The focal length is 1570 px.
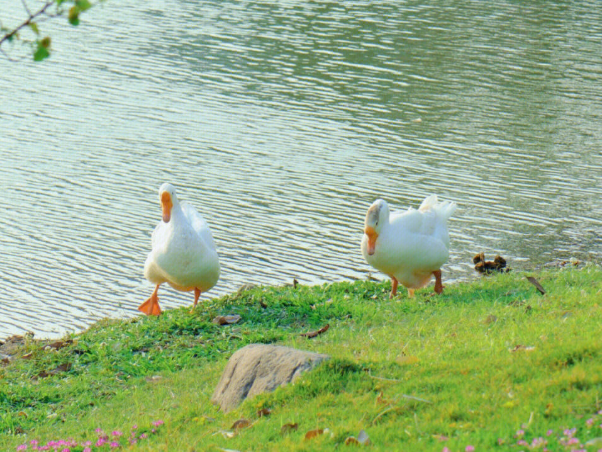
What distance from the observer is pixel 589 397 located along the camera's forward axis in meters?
9.05

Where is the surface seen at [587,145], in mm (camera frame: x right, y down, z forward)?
(6644, -1872, 36307)

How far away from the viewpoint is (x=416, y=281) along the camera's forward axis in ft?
63.6

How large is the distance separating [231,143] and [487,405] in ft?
88.5

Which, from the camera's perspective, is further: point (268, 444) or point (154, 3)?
point (154, 3)

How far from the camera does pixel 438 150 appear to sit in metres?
35.8

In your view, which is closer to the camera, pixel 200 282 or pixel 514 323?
pixel 514 323

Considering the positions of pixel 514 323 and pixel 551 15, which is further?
pixel 551 15

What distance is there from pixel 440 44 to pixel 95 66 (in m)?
13.7

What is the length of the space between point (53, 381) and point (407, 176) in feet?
59.1

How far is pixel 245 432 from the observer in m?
10.2

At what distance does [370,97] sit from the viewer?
43476 mm

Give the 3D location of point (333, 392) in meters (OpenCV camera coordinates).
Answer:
(0.22, 1.17, 10.97)

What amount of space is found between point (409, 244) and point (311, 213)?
10003mm

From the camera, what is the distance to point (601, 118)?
40.3m

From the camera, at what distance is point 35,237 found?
85.7ft

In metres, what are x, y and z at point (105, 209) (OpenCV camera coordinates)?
(-3.56, -0.30, 28.49)

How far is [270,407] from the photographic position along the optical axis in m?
10.9

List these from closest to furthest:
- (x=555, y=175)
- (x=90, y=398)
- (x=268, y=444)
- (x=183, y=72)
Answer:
(x=268, y=444)
(x=90, y=398)
(x=555, y=175)
(x=183, y=72)

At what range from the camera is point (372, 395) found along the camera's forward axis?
35.0ft

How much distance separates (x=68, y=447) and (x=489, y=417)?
135 inches

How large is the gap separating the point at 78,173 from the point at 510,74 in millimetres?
19937

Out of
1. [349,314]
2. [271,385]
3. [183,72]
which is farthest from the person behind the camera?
[183,72]
